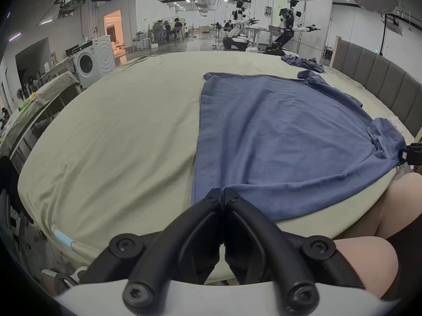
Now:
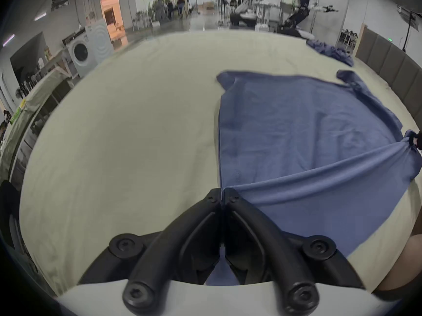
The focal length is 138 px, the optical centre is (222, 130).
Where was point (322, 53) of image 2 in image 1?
[293, 64]
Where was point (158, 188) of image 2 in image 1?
[164, 114]
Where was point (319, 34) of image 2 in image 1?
[305, 54]
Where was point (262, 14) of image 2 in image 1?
[253, 38]
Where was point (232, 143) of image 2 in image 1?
[207, 98]
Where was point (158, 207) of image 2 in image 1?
[163, 121]
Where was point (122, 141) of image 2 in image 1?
[142, 101]
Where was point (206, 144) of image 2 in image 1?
[193, 99]
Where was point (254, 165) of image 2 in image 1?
[218, 106]
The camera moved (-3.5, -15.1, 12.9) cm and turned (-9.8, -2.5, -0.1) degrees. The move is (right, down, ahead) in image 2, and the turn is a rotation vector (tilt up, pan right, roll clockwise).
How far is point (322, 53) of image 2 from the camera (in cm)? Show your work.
Same point in image 1: (293, 64)
Lens distortion: too large to triangulate
Depth by eye ~ 53.7 cm
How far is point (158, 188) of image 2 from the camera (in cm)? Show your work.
Same point in image 1: (164, 114)
Lens distortion: too large to triangulate
Depth by eye ~ 14.7 cm
